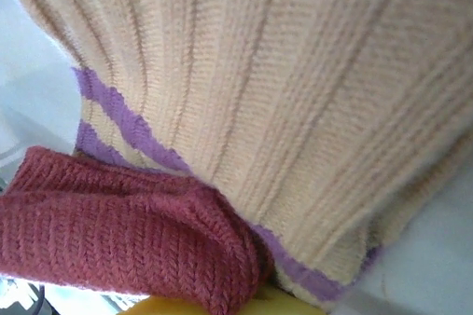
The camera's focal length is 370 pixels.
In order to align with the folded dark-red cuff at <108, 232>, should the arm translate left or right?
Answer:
left
